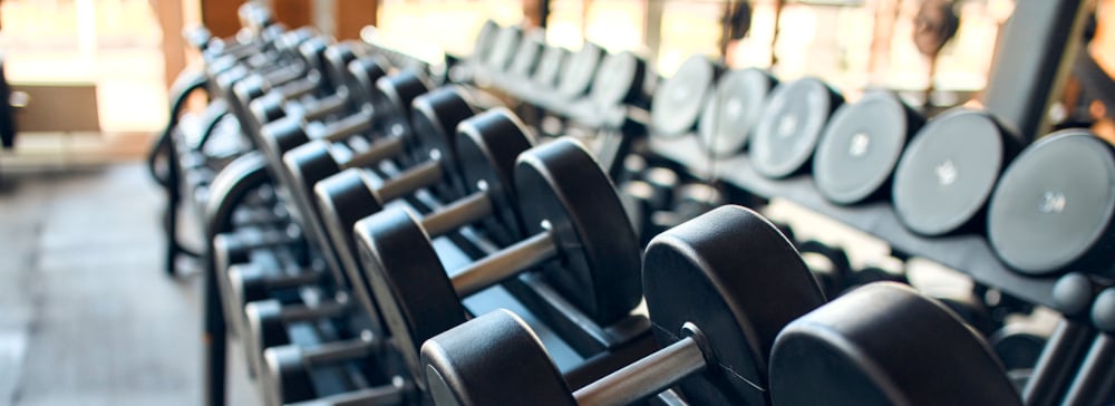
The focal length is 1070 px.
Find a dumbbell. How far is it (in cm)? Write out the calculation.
Location: (483, 166)
Opposite edges: (329, 240), (530, 144)
Size in the image = √((530 - 329)² + (240 - 144)²) = 223 px
Actual size ≈ 25.4 cm
Depth = focal length × actual size / size in the image = 1070 × 25.4 / 223 = 121.9 cm
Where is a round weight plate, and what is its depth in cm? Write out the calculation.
Location: (580, 229)
Opposite edges: (542, 146), (622, 316)
Size in the image = √((622 - 542)² + (316 - 146)²) = 188 px
Actual size ≈ 18.5 cm
Depth = focal length × actual size / size in the image = 1070 × 18.5 / 188 = 105.3 cm
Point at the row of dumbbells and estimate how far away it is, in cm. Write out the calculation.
Location: (851, 147)
Opposite edges: (481, 45), (1114, 223)
Size in the image = √((1114 - 481)² + (223 - 45)²) = 658 px
Actual size ≈ 115.8 cm
Depth = focal length × actual size / size in the image = 1070 × 115.8 / 658 = 188.3 cm
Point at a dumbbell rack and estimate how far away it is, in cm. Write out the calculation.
Location: (861, 219)
Opposite edges: (650, 138), (1052, 292)
Size in the image = √((1052 - 650)² + (292 - 138)²) = 430 px
Actual size ≈ 74.4 cm
Depth = focal length × actual size / size in the image = 1070 × 74.4 / 430 = 185.1 cm
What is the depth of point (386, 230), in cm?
102.8
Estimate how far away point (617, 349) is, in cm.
105.0
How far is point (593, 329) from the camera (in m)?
1.080
